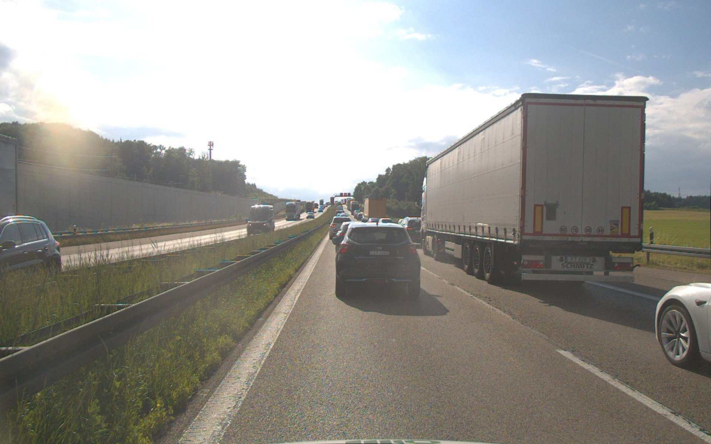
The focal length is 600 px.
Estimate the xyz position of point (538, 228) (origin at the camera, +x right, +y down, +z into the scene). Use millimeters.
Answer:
(3610, 188, 12190)

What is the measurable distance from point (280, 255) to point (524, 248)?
8.05 m

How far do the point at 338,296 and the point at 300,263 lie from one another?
7.66m

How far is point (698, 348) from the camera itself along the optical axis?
20.6 feet

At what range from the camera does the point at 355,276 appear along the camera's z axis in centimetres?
1175

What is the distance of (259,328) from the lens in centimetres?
851

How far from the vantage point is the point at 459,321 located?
30.2 ft

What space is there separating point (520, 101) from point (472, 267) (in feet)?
20.1

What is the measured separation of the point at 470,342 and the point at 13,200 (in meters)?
16.0

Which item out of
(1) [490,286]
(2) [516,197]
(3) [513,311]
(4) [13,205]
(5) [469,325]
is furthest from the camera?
(4) [13,205]

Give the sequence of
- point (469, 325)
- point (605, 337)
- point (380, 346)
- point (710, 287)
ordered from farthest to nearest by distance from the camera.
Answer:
1. point (469, 325)
2. point (605, 337)
3. point (380, 346)
4. point (710, 287)

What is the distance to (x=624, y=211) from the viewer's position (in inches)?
482

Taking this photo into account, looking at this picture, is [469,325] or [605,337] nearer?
[605,337]

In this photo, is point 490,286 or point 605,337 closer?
point 605,337

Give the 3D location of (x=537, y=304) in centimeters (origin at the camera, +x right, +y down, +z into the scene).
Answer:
(331, 155, 1124)

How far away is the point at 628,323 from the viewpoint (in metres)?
9.17

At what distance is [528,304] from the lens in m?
11.3

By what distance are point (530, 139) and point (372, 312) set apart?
4.97 meters

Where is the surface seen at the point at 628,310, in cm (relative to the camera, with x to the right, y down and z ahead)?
(472, 155, 1056)

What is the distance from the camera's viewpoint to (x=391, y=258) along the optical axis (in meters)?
11.8

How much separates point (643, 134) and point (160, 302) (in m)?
10.3

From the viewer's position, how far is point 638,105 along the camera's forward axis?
12.3 metres

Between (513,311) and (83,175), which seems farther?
(83,175)
